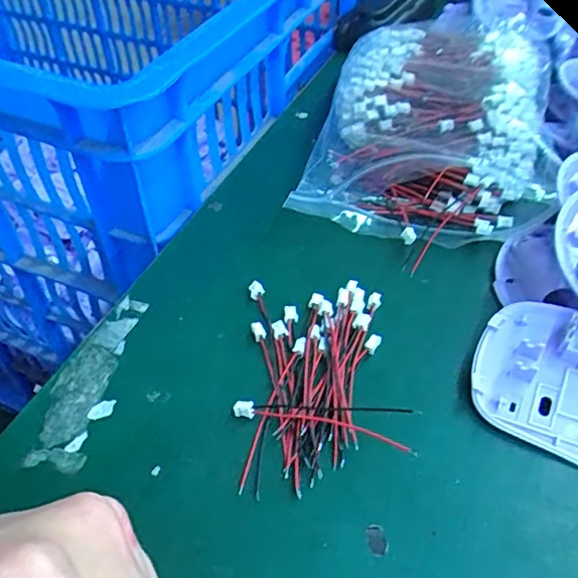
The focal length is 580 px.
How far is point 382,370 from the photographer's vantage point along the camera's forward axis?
0.239m

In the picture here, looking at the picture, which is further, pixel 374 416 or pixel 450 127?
pixel 450 127

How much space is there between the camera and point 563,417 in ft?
0.703

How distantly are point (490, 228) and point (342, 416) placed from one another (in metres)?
0.130

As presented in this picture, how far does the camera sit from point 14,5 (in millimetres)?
807

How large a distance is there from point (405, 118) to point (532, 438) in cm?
18.4

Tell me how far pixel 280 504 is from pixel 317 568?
24 millimetres

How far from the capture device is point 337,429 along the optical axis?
0.711 feet

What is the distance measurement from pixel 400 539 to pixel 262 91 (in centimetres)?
28.7

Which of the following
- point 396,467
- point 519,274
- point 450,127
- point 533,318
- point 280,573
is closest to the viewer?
point 280,573

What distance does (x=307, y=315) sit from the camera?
0.263m

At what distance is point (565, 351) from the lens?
0.716 feet

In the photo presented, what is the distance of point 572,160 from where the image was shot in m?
0.257

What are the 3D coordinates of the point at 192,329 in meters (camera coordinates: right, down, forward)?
(-0.044, 0.018, 0.263)

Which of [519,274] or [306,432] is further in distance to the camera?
[519,274]

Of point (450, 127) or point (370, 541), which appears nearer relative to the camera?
point (370, 541)

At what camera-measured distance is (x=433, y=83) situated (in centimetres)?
32.7

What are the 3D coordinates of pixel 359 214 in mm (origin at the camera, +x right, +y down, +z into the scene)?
(36, -38, 297)

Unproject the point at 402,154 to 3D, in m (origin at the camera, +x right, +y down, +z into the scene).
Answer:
(0.060, -0.071, 0.308)

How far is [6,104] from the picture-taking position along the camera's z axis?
0.966ft

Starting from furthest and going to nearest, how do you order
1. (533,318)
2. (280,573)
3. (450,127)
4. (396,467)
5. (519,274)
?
(450,127)
(519,274)
(533,318)
(396,467)
(280,573)

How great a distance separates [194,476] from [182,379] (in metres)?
0.045

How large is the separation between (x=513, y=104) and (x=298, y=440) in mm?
216
